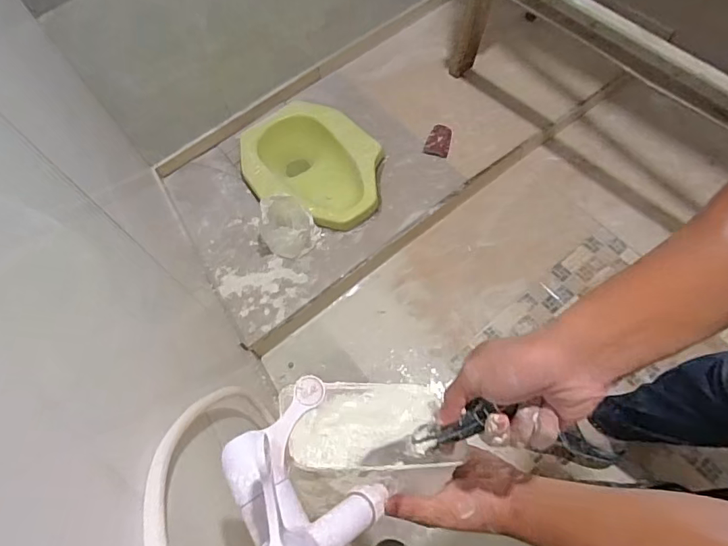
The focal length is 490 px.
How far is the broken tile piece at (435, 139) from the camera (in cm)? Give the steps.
Endpoints: (442, 124), (434, 156)
True span ≈ 9.4 cm
Span in the image = √((442 − 434)² + (156 − 124)²) = 33 px
Distance = focal length × true span ÷ span in the image = 490 × 9.4 ÷ 33 = 139.6 cm
